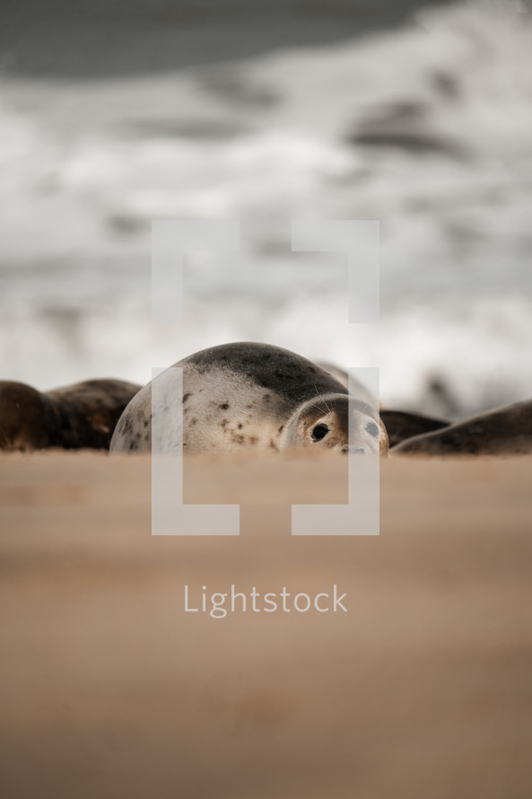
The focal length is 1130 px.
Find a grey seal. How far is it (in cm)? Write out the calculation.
Location: (250, 407)
Endpoints: (129, 404), (377, 409)
Span in the image = √((377 - 129)² + (409 - 404)²) = 248 px
True span ≈ 55.0 cm
Distance from the camera = focal length × true span / span in the image = 1130 × 55.0 / 248 = 250.6 cm
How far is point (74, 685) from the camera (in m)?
1.414
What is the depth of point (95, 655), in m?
1.433
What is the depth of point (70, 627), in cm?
145.5
